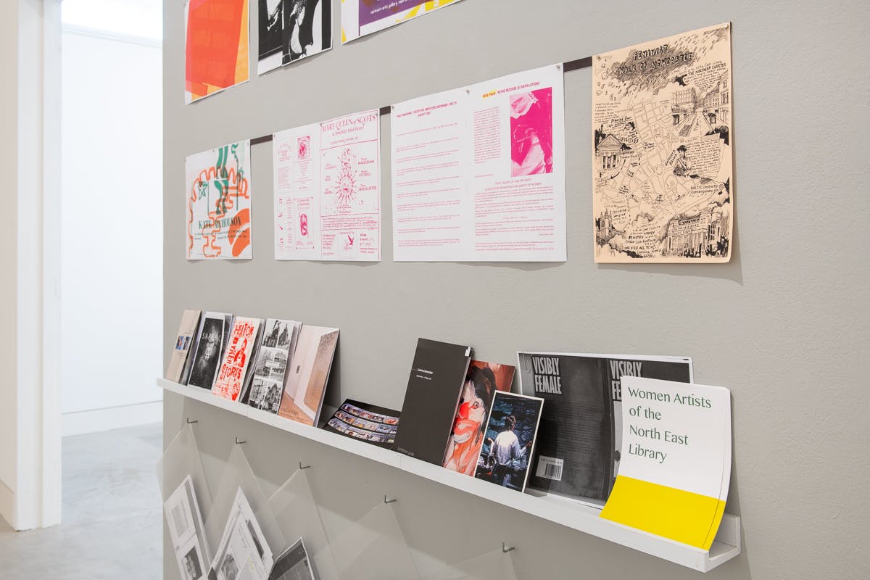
Can you see whether the zine cover seen at (583, 417) or the book with red lettering seen at (236, 358) is farther from the camera?
1. the book with red lettering
2. the zine cover
1
Looking at this picture, how long is the book with red lettering seen at (236, 358)?
1. 0.22 metres
2. 0.39 metres
1
real length of the booklet with photograph of face seen at (475, 413)?
1. 0.23 metres
2. 0.44 metres
3. 1.62 metres
4. 0.84 metres
1
Where along the depth axis is the white shelf lip seen at (496, 491), counting from the camera?
1. 1.69 metres
2. 3.32 metres
1
